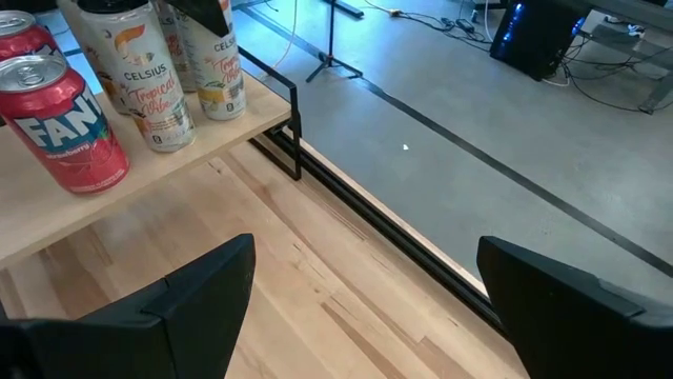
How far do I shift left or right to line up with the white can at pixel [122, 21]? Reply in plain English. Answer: To be in line with the white can at pixel [122, 21], the fingertips should slide 19.3 cm left.
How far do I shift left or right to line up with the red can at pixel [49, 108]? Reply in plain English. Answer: To be in line with the red can at pixel [49, 108], the fingertips should slide 24.1 cm left.
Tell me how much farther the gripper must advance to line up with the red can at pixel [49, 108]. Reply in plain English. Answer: The approach depth from the fingertips to the red can at pixel [49, 108] is about 17.2 cm.
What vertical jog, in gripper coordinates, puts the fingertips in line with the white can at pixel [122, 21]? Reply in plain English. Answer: For the arm to point straight at the white can at pixel [122, 21], its up/down shift in the end effector's frame is 8.7 cm up.
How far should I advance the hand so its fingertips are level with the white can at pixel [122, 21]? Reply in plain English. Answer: The axial distance from the jaws to the white can at pixel [122, 21] is 21.1 cm.
